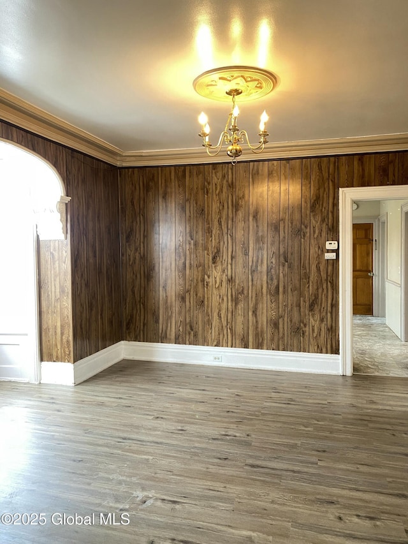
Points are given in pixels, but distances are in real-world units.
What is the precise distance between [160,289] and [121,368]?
1136 mm

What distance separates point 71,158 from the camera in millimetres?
4312

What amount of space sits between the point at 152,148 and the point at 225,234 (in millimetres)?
1415

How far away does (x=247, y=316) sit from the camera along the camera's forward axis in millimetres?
4980

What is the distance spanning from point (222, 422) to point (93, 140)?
3.27 metres

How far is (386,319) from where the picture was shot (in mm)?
7820

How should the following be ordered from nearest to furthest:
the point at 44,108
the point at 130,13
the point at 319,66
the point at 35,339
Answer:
the point at 130,13, the point at 319,66, the point at 44,108, the point at 35,339

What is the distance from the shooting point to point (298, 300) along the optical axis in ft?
15.8

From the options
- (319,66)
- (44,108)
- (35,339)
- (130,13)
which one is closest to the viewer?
(130,13)

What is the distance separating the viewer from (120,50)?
2455 mm

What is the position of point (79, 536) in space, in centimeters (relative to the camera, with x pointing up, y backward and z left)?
(-138, -204, 65)

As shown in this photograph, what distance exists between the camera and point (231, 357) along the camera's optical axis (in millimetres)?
5062

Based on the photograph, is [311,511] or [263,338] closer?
[311,511]

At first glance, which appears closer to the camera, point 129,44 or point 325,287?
point 129,44

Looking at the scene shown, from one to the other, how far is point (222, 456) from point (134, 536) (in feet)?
3.08

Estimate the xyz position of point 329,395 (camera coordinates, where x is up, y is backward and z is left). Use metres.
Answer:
(-1.27, -4.01, -1.30)

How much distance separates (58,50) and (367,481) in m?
3.37

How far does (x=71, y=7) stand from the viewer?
6.68 ft

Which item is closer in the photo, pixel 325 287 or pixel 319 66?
pixel 319 66

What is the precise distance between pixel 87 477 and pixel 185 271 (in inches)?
117

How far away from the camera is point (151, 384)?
4.35m

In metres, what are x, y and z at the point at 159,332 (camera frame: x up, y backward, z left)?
(-0.83, -5.30, 0.60)

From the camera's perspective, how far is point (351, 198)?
462 centimetres
